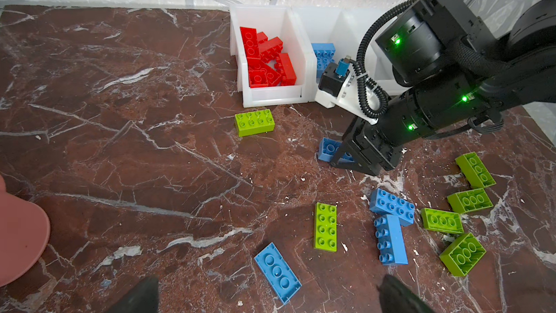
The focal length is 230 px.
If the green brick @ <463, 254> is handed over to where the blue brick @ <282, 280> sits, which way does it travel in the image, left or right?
Left
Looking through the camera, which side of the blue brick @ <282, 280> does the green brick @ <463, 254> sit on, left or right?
Right
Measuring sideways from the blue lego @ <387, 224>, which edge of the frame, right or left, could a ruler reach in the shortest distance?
Right
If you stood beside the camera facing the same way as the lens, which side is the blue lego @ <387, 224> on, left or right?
Right
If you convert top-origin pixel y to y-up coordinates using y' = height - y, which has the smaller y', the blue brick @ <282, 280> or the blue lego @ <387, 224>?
The blue brick
